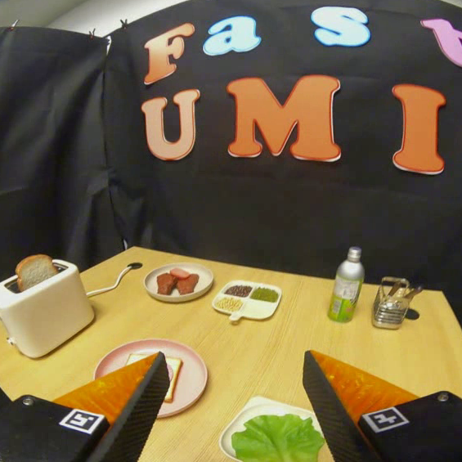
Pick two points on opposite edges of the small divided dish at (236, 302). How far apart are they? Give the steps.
True size ≈ 16.6 cm
Edges: (212, 301), (280, 301)
Size in the image = 280 - 212 = 68 px
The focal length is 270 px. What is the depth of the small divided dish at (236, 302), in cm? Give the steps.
Distance from the camera = focal length × true size / size in the image = 270 × 16.6 / 68 = 65.9 cm
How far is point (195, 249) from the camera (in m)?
1.09
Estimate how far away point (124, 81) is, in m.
0.94
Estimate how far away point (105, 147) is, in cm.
112.7
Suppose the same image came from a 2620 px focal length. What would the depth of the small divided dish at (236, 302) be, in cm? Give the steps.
Distance from the camera = focal length × true size / size in the image = 2620 × 16.6 / 68 = 639.6 cm
